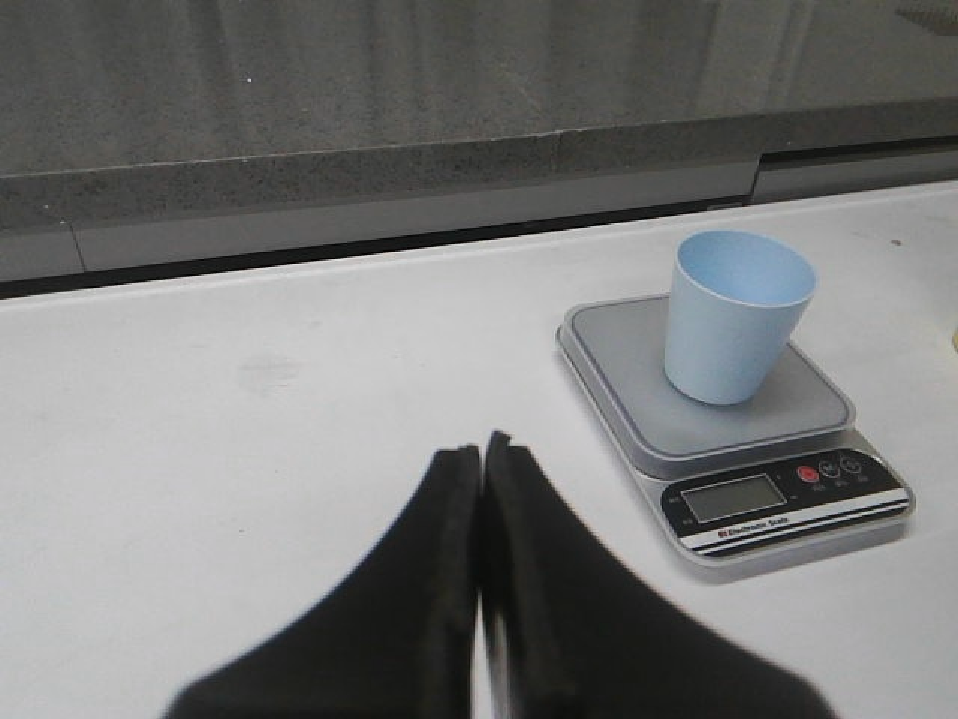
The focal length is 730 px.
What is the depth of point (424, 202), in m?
0.61
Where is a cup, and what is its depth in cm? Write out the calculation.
Pixel: (743, 288)
Edges: (723, 404), (751, 234)
Size in pixels = sqrt((751 - 723)**2 + (404 - 234)**2) = 172 px
Actual size ~ 10.1 cm
Depth = focal length * actual size / size in pixels = 730 * 10.1 / 172 = 42.9 cm
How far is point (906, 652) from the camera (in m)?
0.35
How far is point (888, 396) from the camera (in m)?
0.50
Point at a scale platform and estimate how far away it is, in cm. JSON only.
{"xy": [764, 475], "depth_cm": 41.4}
